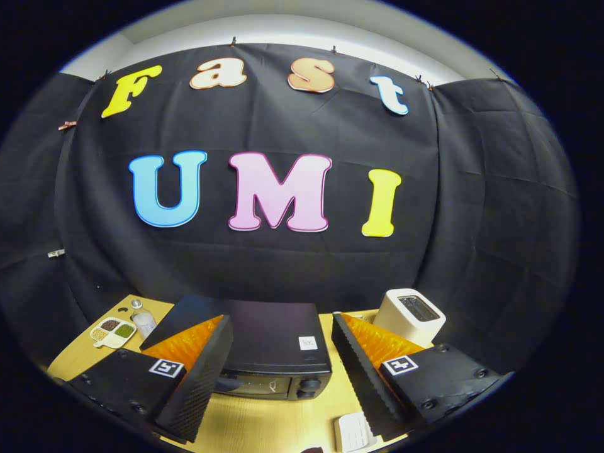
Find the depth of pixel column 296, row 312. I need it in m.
0.393 meters
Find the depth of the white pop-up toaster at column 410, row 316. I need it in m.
0.426 meters
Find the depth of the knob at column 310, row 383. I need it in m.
0.232 meters
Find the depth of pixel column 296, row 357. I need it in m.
0.261 meters
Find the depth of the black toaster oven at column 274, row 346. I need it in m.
0.282 meters
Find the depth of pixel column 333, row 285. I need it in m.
0.800 meters
